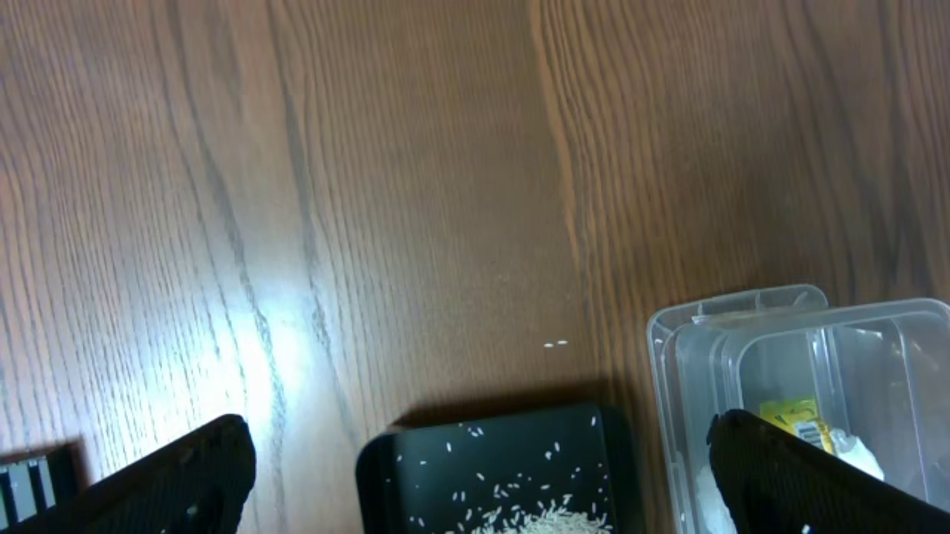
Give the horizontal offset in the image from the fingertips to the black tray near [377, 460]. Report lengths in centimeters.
7.4 to the left
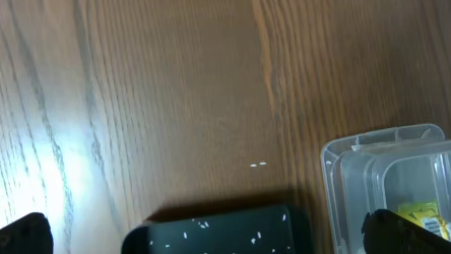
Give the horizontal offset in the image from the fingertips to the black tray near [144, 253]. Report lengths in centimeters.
6.6 to the left
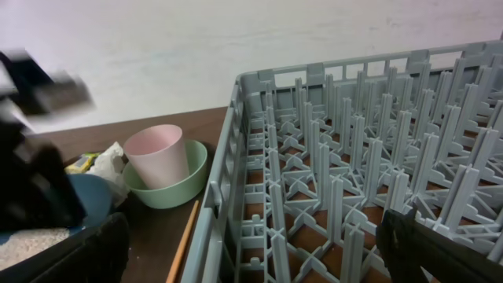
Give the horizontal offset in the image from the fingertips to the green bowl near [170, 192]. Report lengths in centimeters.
9.8 to the left
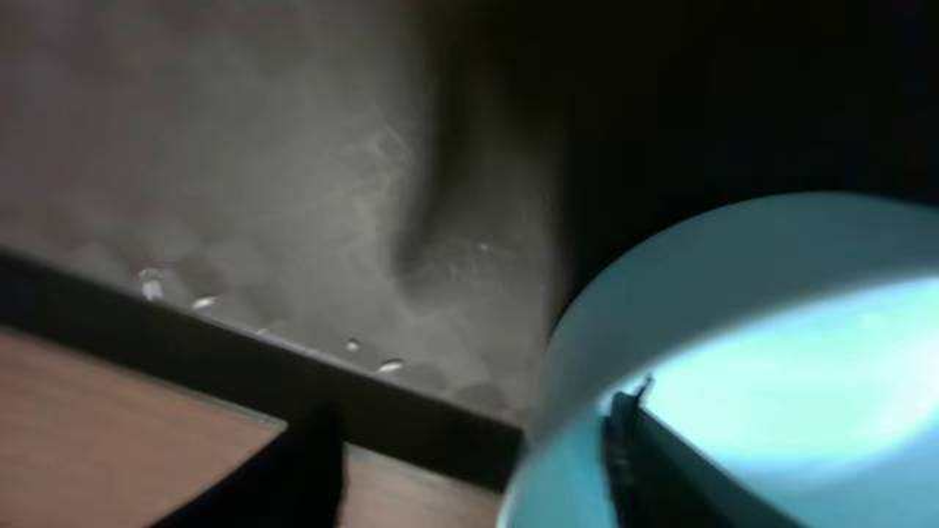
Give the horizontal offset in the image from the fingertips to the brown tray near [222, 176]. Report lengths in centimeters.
5.4 to the left
